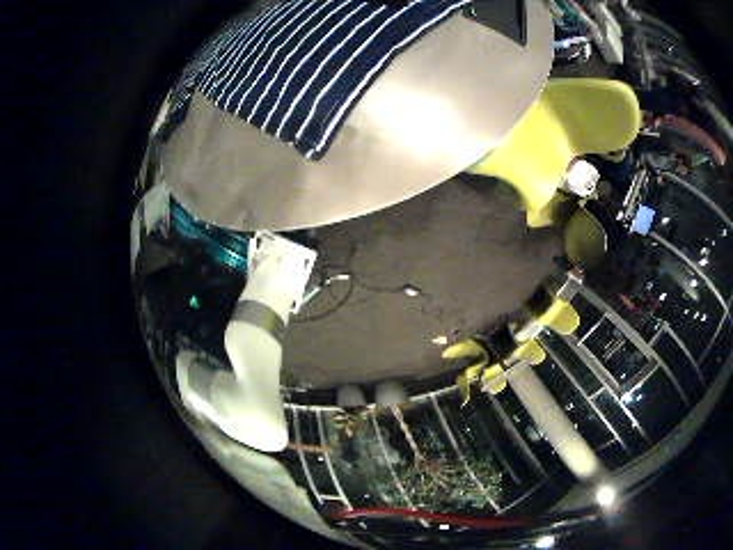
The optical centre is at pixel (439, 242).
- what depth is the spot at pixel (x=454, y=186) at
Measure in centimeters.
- 111.7 centimeters
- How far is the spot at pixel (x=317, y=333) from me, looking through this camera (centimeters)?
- 128.9 centimeters
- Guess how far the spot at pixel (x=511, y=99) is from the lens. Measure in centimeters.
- 23.1 centimeters
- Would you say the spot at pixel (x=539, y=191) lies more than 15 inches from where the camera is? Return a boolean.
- true
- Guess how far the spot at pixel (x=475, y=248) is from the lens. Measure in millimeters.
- 1457 millimeters
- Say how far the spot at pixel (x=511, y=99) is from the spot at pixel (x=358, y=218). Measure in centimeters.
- 98.2 centimeters
